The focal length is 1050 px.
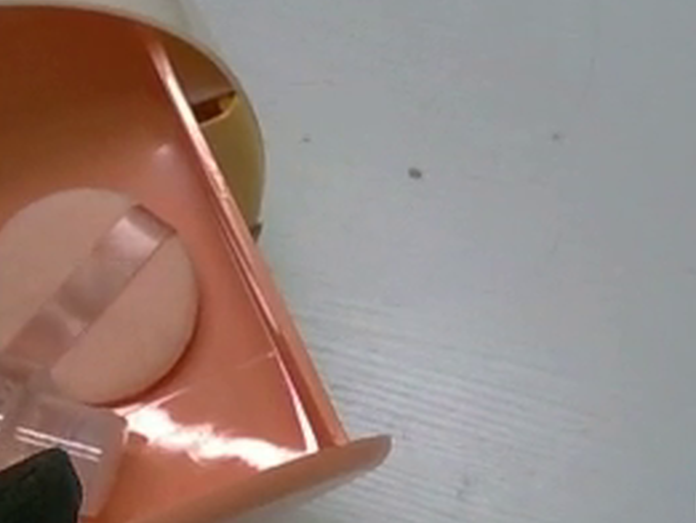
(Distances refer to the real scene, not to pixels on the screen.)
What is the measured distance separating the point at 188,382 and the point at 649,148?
31.2 cm

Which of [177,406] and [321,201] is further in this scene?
[321,201]

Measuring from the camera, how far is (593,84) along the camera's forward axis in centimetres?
53.4

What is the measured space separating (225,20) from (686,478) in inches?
12.57

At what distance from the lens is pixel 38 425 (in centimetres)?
26.2

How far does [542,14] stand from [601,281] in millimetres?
150

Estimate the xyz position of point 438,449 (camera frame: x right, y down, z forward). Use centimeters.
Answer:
(4.1, 8.4, 45.9)

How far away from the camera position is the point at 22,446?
0.259 meters

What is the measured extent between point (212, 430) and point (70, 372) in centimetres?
4.0

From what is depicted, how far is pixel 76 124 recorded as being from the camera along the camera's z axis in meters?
0.316

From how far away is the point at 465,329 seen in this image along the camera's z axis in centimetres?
48.1

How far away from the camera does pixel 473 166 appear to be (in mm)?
515

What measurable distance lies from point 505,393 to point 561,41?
7.56 inches

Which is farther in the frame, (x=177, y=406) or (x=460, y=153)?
(x=460, y=153)

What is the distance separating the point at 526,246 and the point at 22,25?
0.265m

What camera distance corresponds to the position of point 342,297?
488 mm

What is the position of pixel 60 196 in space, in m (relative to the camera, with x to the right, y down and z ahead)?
(-0.080, -0.018, 0.304)

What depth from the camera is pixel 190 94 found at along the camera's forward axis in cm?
32.0

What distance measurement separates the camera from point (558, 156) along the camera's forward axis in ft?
1.696

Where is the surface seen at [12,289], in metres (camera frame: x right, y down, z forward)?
(-0.091, 0.008, 0.294)
